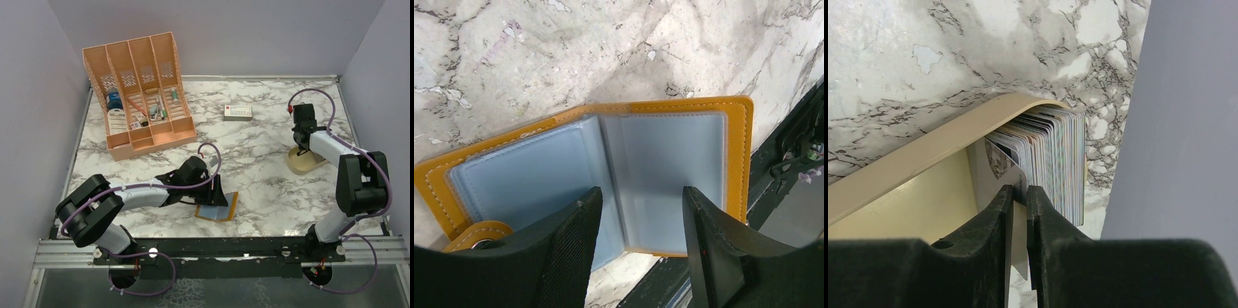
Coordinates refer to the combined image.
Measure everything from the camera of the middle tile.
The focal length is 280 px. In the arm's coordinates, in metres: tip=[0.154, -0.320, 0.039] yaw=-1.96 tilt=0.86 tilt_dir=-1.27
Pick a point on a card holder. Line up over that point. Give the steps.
Card holder: pixel (663, 173)
Spot straight below the gripper: (634, 188)
Error right in the image ~ 0.010 m
Error up in the image ~ 0.010 m
Image right, in the arm's axes = (cos(yaw), sin(yaw)) = (cos(-1.96), sin(-1.96)) = (-0.379, -0.925)
Image up, in the arm's axes = (-sin(yaw), cos(yaw)) = (0.925, -0.379)
Move = error right * image right + error up * image up = 0.010 * (-0.379, -0.925) + 0.010 * (0.925, -0.379) = (0.005, -0.013) m
Target = tip + move = (0.154, -0.320) + (0.005, -0.013) = (0.159, -0.333) m
Distance to move = sqrt(0.005**2 + (-0.013)**2) = 0.014 m
Lined up before moving (within 0.02 m)? 0.014 < 0.02, so yes
